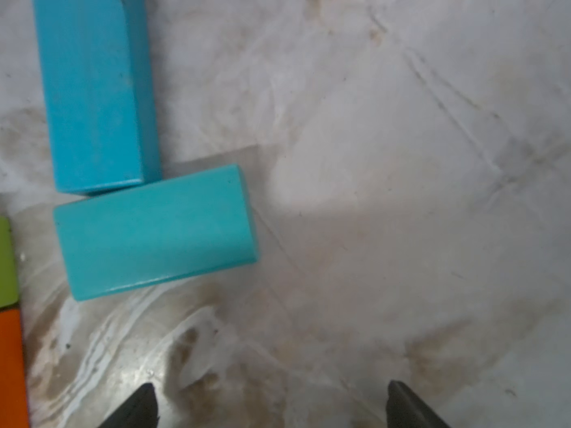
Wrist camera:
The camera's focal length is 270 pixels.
Tell me whether the long teal block located at [96, 91] is left or right of the end effector. Answer in JSON. Answer: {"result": "left"}
In this wrist-cam shot, is the short teal block located at [150, 232] on the left or the right side of the fingers? Answer in JSON. Answer: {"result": "left"}
How far is the short teal block located at [150, 232] from where the picture was taken? Answer in meters. Answer in JSON. Answer: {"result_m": 0.085}
in my own camera frame should I move up or down so I'm pointing straight at the short teal block located at [150, 232]
Answer in JSON. Answer: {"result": "up"}
What advance is still needed to bring the fingertips level with the long teal block located at [96, 91]? Answer in meters. Answer in JSON. Answer: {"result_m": 0.030}
